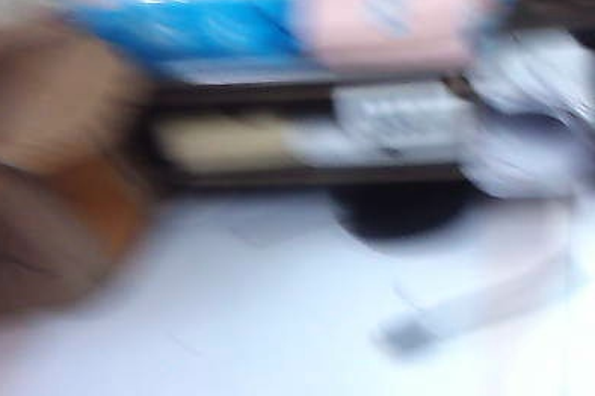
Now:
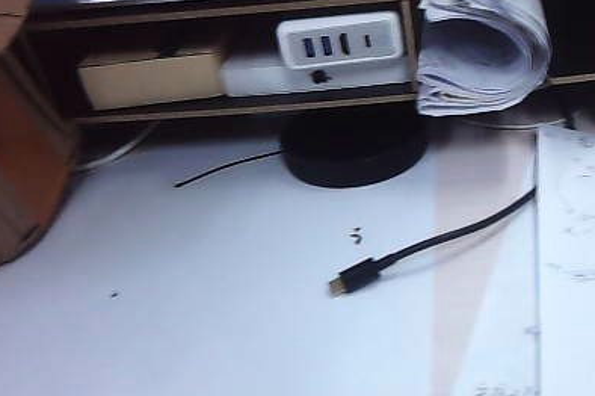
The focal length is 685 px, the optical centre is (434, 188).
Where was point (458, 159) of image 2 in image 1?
[509, 227]
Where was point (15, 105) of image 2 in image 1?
[109, 169]
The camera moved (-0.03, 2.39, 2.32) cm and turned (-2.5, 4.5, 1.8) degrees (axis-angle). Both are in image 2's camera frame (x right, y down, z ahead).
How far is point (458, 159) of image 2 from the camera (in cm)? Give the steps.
Same point in image 1: (509, 227)
Lens distortion: small
Without the rotation = (509, 227) rotated by (2.5, -4.5, -1.8) degrees = (456, 195)
Parallax in y = 195 - 159 = 36 px
Pixels from centre = 195 - 188 = 7 px
Depth = (focal length * move down - pixels from centre * move ahead) / parallax = (685 * 2.39 - 7 * 2.32) / 36 = (1637.15 - 16.24) / 36 = 1620.91 / 36 = 45.0 cm
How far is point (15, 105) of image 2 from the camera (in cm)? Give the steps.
Same point in image 1: (109, 169)
Lens distortion: small
Without the rotation = (109, 169) rotated by (2.5, -4.5, -1.8) degrees = (39, 149)
Parallax in y = 149 - 105 = 44 px
Pixels from centre = 149 - 188 = -39 px
Depth = (focal length * move down - pixels from centre * move ahead) / parallax = (685 * 2.39 - (-39) * 2.32) / 44 = (1637.15 - (-90.48)) / 44 = 1727.63 / 44 = 39.3 cm
